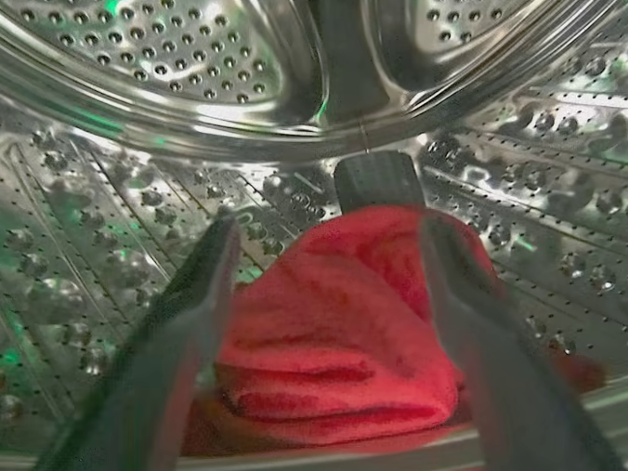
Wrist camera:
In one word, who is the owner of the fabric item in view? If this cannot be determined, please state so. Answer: Unknown
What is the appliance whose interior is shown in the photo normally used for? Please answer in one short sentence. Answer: It is normally used for washing or drying laundry.
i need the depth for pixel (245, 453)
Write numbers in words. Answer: one hundred seventy-nine millimetres
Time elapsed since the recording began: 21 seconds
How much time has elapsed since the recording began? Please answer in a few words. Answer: 21 seconds
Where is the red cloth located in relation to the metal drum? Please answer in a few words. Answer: Inside the metal drum
